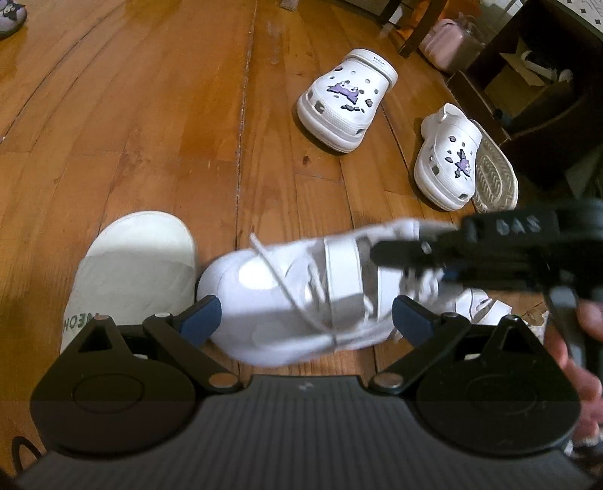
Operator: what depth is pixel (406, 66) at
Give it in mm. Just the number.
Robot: 723
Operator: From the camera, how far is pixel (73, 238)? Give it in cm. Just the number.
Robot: 19.4
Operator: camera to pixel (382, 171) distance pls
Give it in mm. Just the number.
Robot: 402
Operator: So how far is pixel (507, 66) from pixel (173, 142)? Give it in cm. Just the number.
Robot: 104.0
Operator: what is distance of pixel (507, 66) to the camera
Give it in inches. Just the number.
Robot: 25.6
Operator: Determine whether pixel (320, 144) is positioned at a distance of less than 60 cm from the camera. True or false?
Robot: True
